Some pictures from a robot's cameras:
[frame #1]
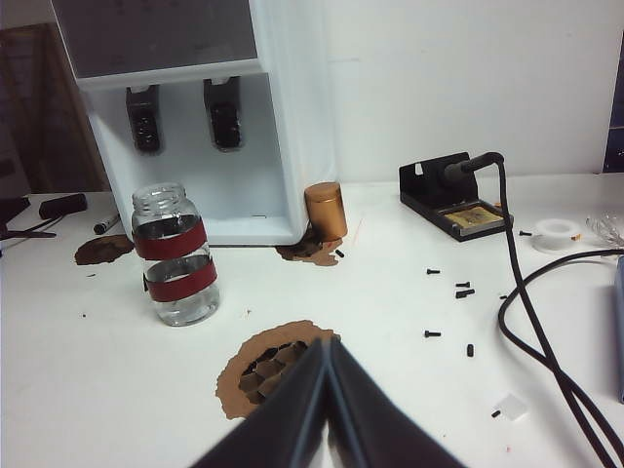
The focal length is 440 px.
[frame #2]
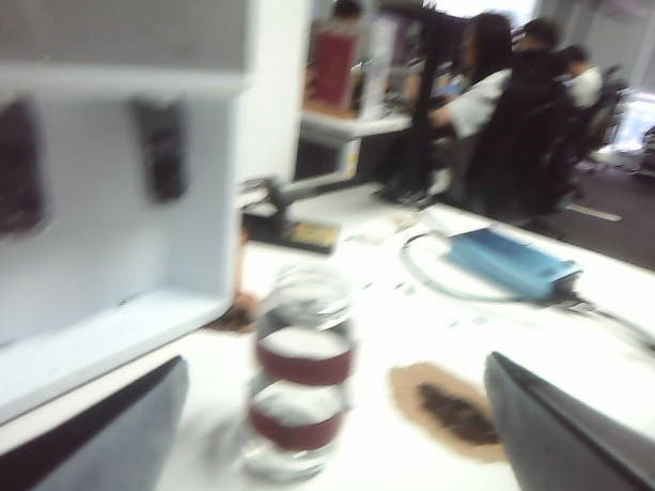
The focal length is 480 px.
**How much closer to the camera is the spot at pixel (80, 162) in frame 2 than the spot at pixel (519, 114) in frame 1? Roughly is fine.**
36 centimetres.

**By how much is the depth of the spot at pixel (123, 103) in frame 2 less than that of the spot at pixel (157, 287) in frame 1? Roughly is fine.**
8 centimetres.

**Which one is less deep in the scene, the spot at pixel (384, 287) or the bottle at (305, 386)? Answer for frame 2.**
The bottle at (305, 386).

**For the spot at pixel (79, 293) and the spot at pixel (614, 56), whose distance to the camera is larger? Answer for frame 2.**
The spot at pixel (614, 56).

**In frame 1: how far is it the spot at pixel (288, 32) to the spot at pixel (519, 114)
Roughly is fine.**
39 centimetres.

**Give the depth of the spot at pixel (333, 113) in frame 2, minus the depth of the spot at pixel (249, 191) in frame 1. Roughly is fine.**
119 centimetres.

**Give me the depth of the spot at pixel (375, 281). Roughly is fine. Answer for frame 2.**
59 centimetres.

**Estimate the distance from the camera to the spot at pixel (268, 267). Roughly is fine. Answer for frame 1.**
53 centimetres.

